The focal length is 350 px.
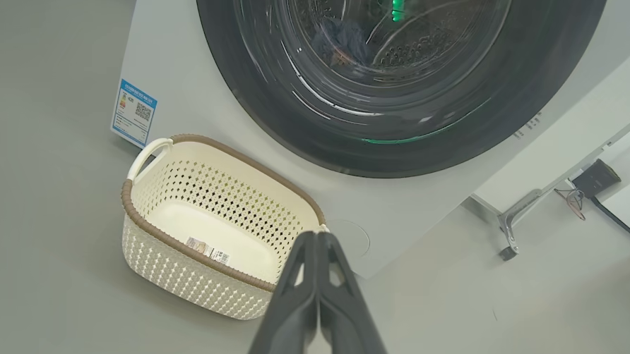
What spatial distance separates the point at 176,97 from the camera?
53.8 cm

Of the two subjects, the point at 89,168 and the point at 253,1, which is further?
the point at 89,168

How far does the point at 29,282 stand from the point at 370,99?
49.9 cm

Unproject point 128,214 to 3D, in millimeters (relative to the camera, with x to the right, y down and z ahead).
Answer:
(-207, 42, 380)

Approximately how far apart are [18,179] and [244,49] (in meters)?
0.375

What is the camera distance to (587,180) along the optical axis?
2629mm

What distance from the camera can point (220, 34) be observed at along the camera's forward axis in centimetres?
44.8

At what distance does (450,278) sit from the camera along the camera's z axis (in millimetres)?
913

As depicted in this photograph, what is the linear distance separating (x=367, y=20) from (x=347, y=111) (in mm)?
122

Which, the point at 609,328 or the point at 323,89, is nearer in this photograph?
the point at 323,89

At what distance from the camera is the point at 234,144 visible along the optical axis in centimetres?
56.4

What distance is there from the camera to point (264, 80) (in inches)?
18.73

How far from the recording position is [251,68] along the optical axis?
18.43 inches

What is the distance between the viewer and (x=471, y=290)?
93.1 cm

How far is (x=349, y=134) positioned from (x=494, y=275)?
33.17 inches

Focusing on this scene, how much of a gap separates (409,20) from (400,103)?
109mm

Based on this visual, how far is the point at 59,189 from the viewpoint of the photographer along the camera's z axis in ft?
1.652

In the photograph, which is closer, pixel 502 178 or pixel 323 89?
pixel 323 89

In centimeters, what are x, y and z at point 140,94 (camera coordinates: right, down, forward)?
(-28.0, -13.1, 54.9)

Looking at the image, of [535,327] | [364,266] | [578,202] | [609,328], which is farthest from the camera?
[578,202]

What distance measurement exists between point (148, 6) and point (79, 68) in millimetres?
334

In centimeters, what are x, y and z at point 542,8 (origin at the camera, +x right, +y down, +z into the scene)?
(24.4, -18.1, 36.5)

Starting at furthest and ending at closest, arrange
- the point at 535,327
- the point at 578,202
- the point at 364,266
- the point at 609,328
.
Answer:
the point at 578,202, the point at 609,328, the point at 535,327, the point at 364,266
